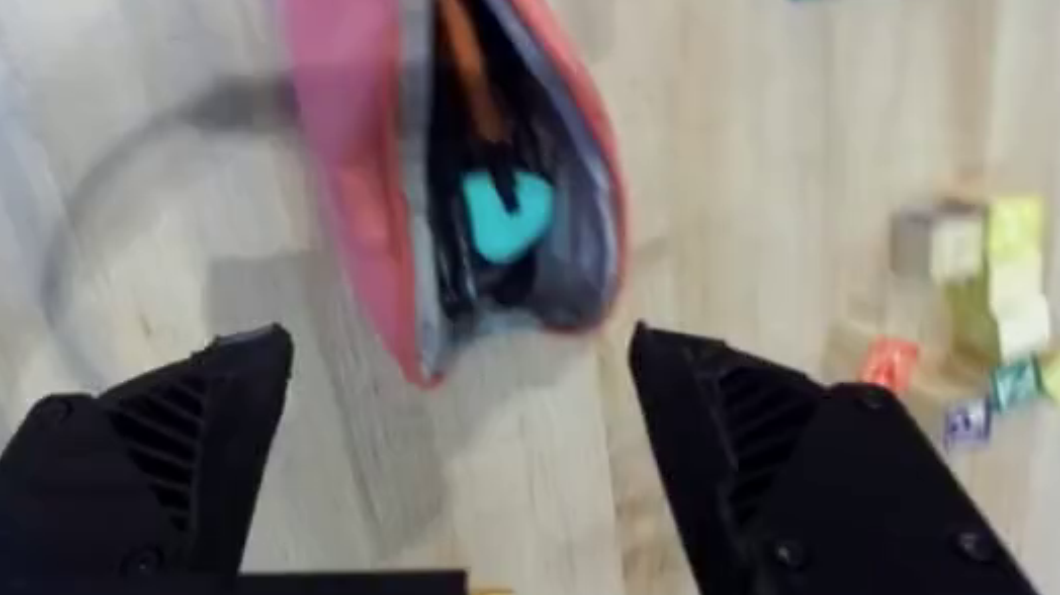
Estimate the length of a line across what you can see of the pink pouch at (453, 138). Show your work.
Actual size ~ 10.9 cm
Edge pixels: (316, 173), (600, 101)
Size in the image = sqrt((600 - 316)**2 + (173 - 101)**2) = 293 px
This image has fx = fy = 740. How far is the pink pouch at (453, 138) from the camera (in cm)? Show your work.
Distance from the camera = focal length * actual size / size in the image = 740 * 10.9 / 293 = 27.5 cm
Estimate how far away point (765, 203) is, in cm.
38.0
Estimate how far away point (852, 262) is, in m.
0.40
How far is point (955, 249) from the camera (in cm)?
37.4
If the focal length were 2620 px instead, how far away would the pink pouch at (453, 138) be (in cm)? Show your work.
Distance from the camera = focal length * actual size / size in the image = 2620 * 10.9 / 293 = 97.5 cm
